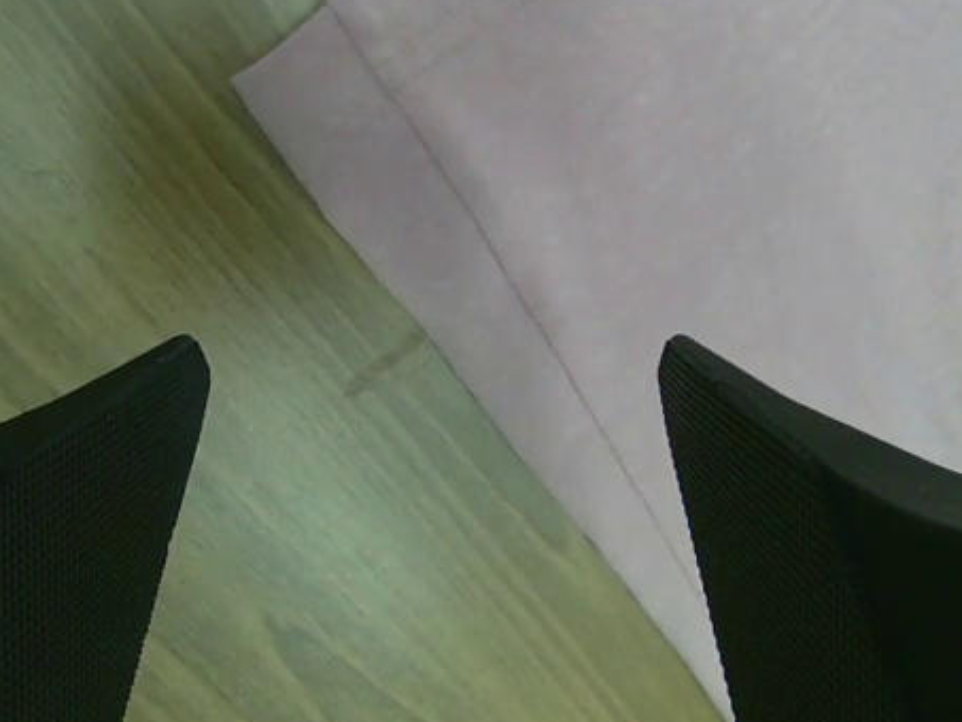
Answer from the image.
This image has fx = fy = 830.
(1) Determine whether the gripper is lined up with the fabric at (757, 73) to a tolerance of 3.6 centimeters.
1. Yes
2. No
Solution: 2. No
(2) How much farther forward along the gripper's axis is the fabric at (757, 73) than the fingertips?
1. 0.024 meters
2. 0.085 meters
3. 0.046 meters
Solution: 2. 0.085 meters
